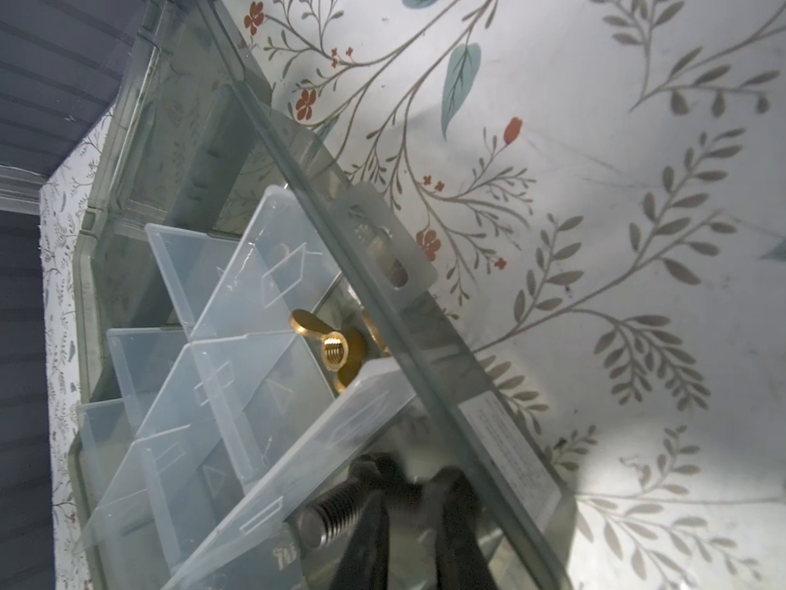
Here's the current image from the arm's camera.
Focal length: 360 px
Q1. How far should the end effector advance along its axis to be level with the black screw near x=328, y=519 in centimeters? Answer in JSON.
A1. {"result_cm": 2.2}

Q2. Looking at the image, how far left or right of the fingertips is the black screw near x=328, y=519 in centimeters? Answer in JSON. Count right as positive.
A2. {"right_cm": -3.2}

